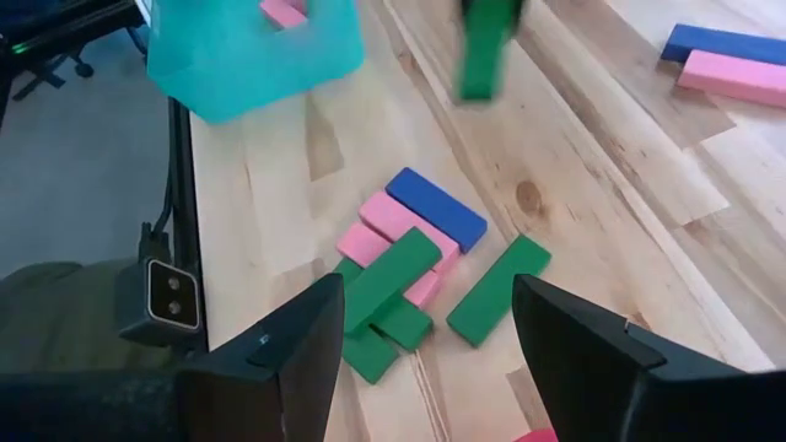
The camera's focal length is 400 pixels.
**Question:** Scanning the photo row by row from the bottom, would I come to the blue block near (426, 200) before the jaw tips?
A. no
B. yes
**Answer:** A.

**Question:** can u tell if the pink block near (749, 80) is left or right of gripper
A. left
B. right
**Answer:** B.

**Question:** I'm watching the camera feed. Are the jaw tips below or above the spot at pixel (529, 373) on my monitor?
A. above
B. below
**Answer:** A.

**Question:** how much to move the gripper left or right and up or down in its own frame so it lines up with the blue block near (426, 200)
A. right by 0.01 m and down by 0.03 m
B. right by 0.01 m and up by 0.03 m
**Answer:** A.

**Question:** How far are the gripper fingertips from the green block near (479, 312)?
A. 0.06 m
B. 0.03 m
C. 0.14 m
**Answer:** C.

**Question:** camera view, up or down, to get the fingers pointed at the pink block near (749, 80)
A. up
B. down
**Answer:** A.

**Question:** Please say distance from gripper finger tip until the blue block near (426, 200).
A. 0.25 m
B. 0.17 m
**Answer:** B.

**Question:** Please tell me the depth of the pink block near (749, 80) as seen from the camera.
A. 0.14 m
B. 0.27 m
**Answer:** B.

